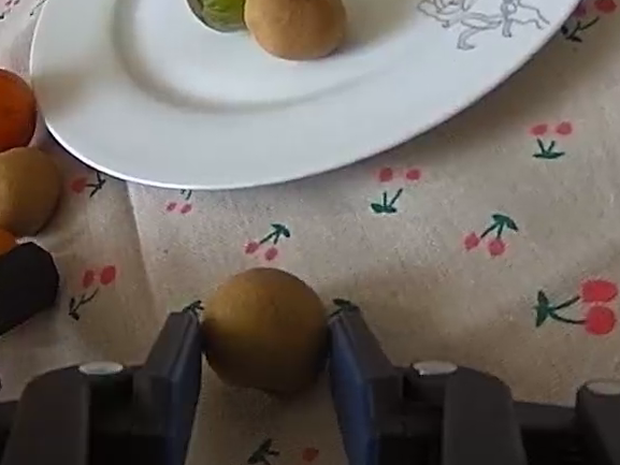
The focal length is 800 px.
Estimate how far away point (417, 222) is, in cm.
18.2
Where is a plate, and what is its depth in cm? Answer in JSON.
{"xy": [162, 112], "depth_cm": 23.3}
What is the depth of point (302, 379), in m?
0.145
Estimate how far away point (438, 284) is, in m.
0.170
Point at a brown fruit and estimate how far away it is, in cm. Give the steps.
Position in the image: (267, 329)
Opposite edges: (257, 388), (272, 268)
Size in pixels = √((272 − 257)² + (388 − 268)²) = 121 px
Real size ≈ 2.2 cm
Distance from the camera = focal length × real size / size in pixels = 800 × 2.2 / 121 = 14.5 cm
